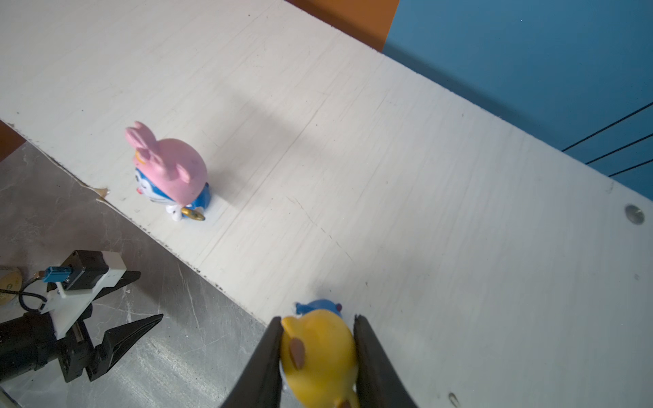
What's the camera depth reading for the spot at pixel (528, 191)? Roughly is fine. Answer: 15 cm
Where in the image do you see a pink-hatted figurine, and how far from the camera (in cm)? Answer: (170, 173), 9 cm
